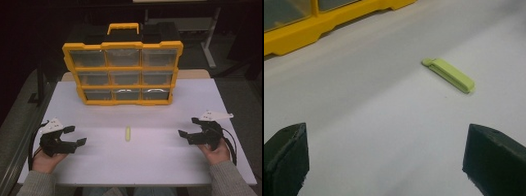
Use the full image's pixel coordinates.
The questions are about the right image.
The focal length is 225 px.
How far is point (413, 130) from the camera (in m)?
0.213
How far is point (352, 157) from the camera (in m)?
0.192
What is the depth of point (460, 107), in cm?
23.5
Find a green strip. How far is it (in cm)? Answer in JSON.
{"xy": [449, 74], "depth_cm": 24.9}
